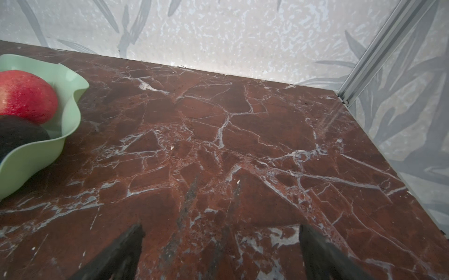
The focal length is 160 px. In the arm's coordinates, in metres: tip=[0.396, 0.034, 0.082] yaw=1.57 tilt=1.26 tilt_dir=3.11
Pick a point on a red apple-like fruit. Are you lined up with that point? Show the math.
Red apple-like fruit: pixel (33, 94)
Spot straight below the gripper: (208, 259)
Offset right in the image ≈ -0.208 m
Offset up in the image ≈ 0.133 m
Image right, in the arm's axes = (cos(yaw), sin(yaw)) = (cos(1.57), sin(1.57)) = (0.001, 1.000)
Image up, in the arm's axes = (-sin(yaw), cos(yaw)) = (-1.000, 0.001)
Move = offset right * image right + offset up * image up = -0.208 * (0.001, 1.000) + 0.133 * (-1.000, 0.001) = (-0.133, -0.208) m
Target = tip + move = (0.396, 0.034) + (-0.133, -0.208) = (0.263, -0.174) m
Distance to move = sqrt((-0.133)^2 + (-0.208)^2) = 0.247 m
Lined up (within 0.02 m)? 0.247 >= 0.02, so no
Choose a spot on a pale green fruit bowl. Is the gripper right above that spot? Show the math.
Pale green fruit bowl: pixel (33, 155)
Spot straight below the gripper: (208, 259)
Offset right in the image ≈ -0.158 m
Offset up in the image ≈ 0.059 m
Image right, in the arm's axes = (cos(yaw), sin(yaw)) = (cos(1.57), sin(1.57)) = (0.001, 1.000)
Image up, in the arm's axes = (-sin(yaw), cos(yaw)) = (-1.000, 0.001)
Move = offset right * image right + offset up * image up = -0.158 * (0.001, 1.000) + 0.059 * (-1.000, 0.001) = (-0.059, -0.158) m
Target = tip + move = (0.396, 0.034) + (-0.059, -0.158) = (0.337, -0.124) m
Distance to move = sqrt((-0.059)^2 + (-0.158)^2) = 0.169 m
Lined up (within 0.02 m)? 0.169 >= 0.02, so no
